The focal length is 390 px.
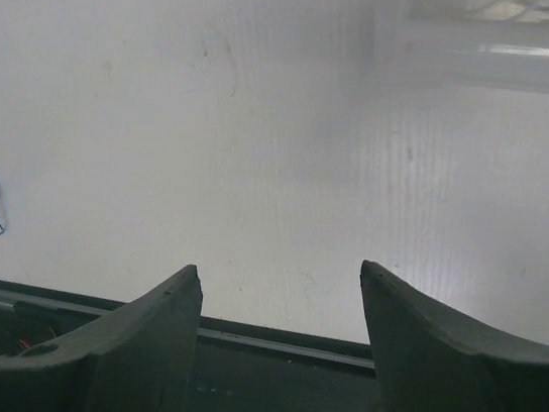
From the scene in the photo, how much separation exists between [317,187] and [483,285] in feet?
0.429

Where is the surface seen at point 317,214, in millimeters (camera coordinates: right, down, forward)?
(30, 6, 278)

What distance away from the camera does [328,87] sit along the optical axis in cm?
23.5

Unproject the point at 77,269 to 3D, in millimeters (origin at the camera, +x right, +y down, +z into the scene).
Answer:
(-202, 65, 403)

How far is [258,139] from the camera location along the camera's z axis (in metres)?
0.266

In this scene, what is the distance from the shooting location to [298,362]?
0.356 meters

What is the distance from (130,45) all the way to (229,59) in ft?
0.234

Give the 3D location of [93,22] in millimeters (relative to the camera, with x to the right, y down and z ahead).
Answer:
(-120, -121, 267)

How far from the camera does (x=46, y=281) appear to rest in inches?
17.03

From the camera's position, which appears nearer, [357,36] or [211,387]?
[357,36]

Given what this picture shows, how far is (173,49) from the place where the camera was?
25.7 cm

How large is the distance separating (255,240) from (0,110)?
0.239 meters

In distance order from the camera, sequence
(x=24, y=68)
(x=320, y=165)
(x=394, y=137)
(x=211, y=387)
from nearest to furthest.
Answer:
(x=394, y=137) < (x=320, y=165) < (x=24, y=68) < (x=211, y=387)

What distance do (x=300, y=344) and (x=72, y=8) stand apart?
1.017ft

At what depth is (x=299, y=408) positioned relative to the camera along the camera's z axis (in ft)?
1.257

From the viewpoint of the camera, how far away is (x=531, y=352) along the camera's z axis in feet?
0.209

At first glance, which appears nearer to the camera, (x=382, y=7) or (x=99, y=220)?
(x=382, y=7)

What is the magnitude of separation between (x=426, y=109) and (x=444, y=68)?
23 millimetres

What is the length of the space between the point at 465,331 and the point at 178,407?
82 mm

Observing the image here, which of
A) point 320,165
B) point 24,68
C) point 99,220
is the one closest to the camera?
point 320,165

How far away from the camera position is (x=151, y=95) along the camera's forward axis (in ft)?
0.911

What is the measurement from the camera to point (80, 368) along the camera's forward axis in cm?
6.1

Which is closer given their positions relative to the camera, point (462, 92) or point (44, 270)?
point (462, 92)
